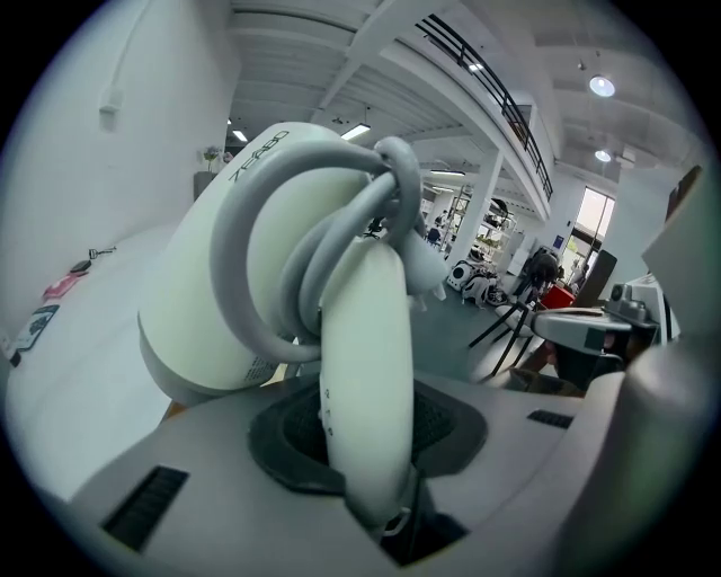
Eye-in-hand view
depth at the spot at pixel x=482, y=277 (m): 1.997
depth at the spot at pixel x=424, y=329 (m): 1.553
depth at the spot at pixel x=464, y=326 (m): 1.681
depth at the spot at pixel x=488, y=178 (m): 2.014
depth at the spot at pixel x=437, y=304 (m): 1.990
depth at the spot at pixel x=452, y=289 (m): 2.460
